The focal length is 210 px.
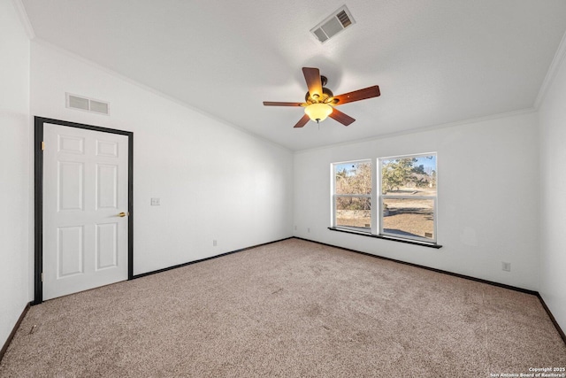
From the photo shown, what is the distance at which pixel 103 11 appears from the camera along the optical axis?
203cm

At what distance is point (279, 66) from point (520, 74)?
246cm

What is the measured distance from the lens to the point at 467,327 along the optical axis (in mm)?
2008

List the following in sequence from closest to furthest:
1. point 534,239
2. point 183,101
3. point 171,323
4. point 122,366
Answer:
point 122,366
point 171,323
point 534,239
point 183,101

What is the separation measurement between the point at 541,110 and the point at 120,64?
5285mm

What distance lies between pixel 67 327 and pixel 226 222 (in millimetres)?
2532

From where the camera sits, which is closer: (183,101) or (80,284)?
(80,284)

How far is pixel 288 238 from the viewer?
18.2 feet

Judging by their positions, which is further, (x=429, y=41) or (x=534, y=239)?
(x=534, y=239)

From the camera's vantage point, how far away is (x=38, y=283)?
7.99ft

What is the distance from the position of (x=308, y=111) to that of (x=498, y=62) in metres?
1.80

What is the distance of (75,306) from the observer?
2.38 metres

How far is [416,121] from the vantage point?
332cm

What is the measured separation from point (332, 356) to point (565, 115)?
9.31ft

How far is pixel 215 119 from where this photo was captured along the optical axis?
13.4 ft

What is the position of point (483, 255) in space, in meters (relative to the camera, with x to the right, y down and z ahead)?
(2.85, 0.94, 2.98)

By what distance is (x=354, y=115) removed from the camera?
3.36m

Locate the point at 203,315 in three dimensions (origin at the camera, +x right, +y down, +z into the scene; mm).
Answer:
(-839, 1340, 2219)

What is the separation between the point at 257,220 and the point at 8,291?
11.6 feet

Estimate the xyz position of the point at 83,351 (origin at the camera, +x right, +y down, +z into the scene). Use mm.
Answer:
(-1638, 1336, 1720)

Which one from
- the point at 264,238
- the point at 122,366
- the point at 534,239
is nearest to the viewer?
the point at 122,366

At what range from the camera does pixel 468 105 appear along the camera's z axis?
2729 mm

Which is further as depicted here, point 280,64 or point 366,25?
point 280,64
